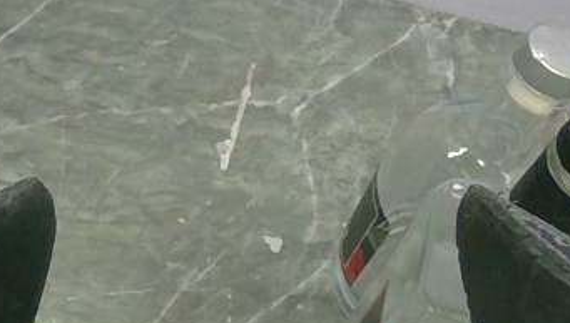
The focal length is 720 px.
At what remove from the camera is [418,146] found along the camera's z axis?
0.377m

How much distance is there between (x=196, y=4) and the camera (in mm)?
598

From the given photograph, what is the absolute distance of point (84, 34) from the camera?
55.7cm

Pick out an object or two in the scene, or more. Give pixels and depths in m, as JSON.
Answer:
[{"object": "silver-capped bottle", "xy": [445, 156], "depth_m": 0.362}]

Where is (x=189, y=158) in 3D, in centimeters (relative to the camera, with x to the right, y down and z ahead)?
(-6.8, -0.3, 51.4)

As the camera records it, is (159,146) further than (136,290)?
Yes

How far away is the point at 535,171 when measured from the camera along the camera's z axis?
24.2cm

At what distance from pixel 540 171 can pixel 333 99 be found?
339mm

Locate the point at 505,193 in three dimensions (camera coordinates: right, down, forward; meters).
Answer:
(0.103, 0.014, 0.338)

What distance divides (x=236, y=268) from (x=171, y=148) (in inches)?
4.00

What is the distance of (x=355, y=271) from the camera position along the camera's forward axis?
0.435 meters

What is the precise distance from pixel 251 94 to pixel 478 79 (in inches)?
7.86

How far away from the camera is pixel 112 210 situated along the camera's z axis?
48.0 cm

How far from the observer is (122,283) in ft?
1.488

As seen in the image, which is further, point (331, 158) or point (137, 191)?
point (331, 158)

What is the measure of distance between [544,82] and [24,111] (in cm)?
35.9

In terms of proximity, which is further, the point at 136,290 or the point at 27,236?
the point at 136,290

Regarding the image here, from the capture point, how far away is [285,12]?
61.2 centimetres
